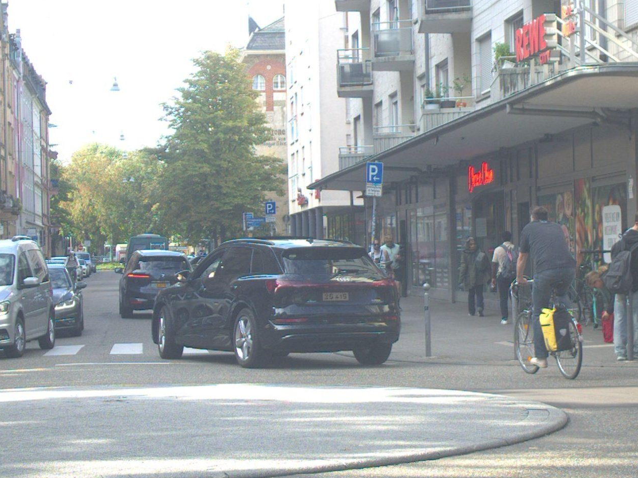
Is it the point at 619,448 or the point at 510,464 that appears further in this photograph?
the point at 619,448

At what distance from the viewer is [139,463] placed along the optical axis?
11020mm

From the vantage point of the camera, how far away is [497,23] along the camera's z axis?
3683cm

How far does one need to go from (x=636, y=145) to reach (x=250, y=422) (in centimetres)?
1612

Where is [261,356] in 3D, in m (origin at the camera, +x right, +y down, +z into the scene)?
(-0.72, 1.44, 21.45)

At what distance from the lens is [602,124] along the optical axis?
98.4 feet

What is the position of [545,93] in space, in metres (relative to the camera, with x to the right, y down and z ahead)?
(3.30, -2.11, 25.59)

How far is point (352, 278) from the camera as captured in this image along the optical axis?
68.7 ft

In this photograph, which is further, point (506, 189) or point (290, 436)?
point (506, 189)

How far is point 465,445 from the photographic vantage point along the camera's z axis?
11653mm

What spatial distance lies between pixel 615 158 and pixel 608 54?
402cm

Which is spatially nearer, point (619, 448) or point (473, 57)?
point (619, 448)

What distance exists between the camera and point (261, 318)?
2147cm

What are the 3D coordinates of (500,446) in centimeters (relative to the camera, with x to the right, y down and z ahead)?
(121, 138, 1162)

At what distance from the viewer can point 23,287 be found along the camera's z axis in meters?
25.5

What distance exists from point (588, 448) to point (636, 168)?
54.6 ft

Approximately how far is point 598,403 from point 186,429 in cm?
432

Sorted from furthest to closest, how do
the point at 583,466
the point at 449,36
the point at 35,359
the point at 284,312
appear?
the point at 449,36 → the point at 35,359 → the point at 284,312 → the point at 583,466

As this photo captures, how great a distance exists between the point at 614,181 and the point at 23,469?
1992 cm

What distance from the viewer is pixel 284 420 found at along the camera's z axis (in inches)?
519

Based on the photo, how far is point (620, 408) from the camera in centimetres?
1461

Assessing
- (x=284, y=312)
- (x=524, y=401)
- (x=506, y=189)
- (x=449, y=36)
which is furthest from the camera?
(x=449, y=36)

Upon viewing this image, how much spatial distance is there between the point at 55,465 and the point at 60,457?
15 centimetres
